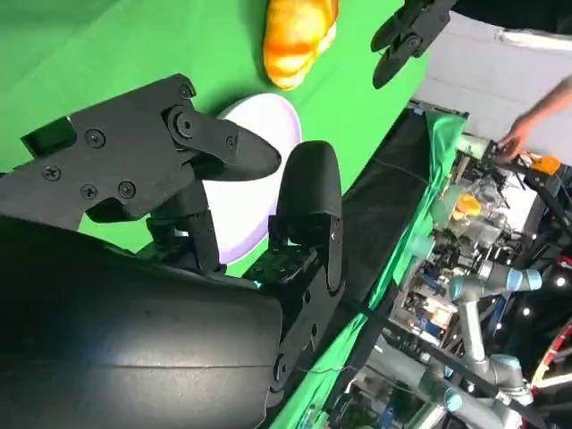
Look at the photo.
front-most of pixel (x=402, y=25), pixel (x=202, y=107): pixel (x=402, y=25)
